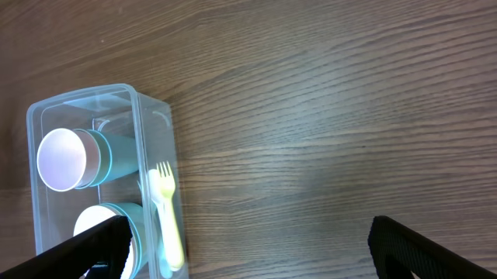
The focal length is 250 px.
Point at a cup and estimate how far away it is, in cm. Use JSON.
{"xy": [67, 156], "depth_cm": 29.6}
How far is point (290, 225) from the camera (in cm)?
34.8
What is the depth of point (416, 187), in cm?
30.6
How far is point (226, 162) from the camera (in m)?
0.375
